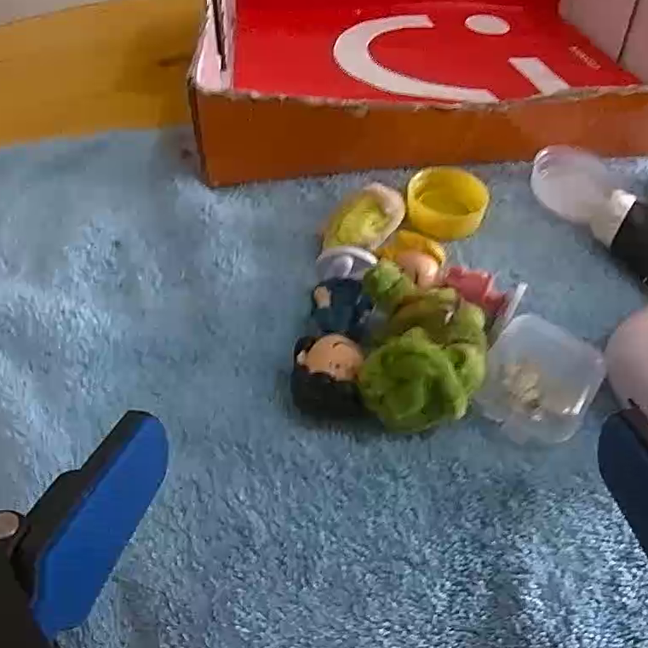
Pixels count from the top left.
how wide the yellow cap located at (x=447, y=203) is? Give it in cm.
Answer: Approximately 3.3 cm
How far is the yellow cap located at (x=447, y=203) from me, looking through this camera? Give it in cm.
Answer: Approximately 21.2 cm
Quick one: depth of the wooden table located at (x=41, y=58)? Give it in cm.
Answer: Approximately 33.2 cm
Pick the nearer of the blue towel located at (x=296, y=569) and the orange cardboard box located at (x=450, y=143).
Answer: The blue towel
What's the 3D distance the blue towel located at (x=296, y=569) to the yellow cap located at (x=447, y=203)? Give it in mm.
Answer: Approximately 149 mm
